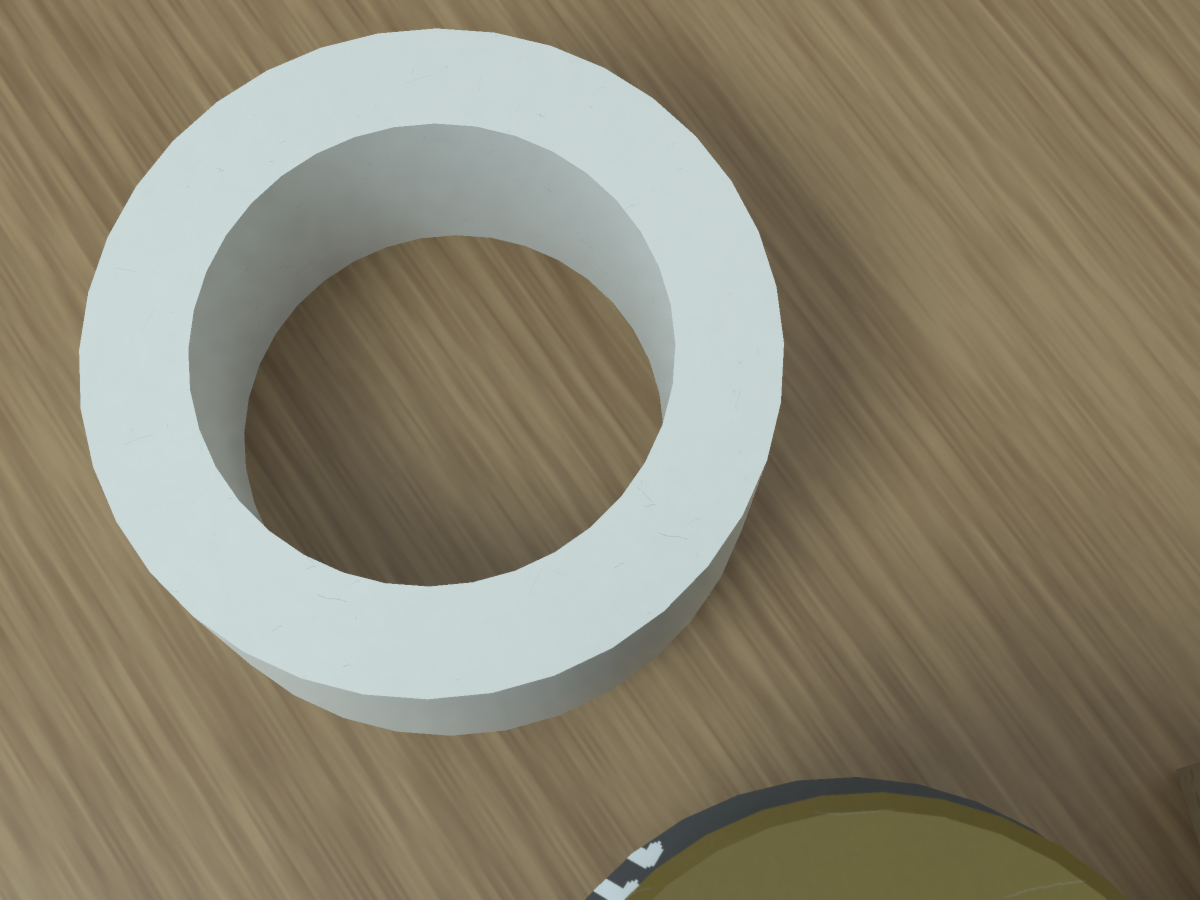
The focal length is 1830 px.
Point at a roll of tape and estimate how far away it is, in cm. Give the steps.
Location: (350, 195)
Opposite edges: (218, 637), (660, 106)
Size in the image = sqrt((660 - 218)**2 + (637 - 106)**2) = 691 px
True size ~ 10.9 cm
Distance from the camera = focal length * true size / size in the image = 1830 * 10.9 / 691 = 28.9 cm
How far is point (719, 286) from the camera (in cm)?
28.9
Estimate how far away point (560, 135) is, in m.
0.30
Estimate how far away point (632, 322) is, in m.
0.34
